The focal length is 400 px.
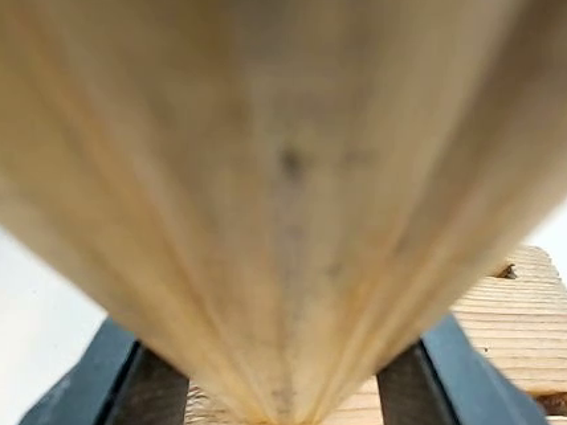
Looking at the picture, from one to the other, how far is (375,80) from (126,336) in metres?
0.058

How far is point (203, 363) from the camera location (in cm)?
7.0

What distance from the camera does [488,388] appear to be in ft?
0.191

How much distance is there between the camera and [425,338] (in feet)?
0.218

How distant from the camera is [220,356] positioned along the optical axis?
67mm

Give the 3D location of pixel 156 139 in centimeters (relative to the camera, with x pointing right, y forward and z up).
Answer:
(-1.2, 4.1, 0.7)

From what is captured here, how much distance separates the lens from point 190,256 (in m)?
0.051

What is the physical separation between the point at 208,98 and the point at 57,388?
5.3 cm

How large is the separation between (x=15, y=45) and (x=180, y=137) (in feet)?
0.049

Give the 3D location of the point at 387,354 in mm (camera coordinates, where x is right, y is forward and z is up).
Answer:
(19, 70, -26)

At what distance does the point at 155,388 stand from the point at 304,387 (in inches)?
1.11

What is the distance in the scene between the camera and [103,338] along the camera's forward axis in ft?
0.229

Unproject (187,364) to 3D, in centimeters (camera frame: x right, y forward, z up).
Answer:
(-1.8, 7.2, -2.8)

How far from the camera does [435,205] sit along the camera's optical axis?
0.046 m

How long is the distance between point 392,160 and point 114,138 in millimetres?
28

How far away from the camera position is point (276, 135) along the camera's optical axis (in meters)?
0.040

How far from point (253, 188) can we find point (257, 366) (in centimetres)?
3.9

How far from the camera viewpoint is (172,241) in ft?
0.163
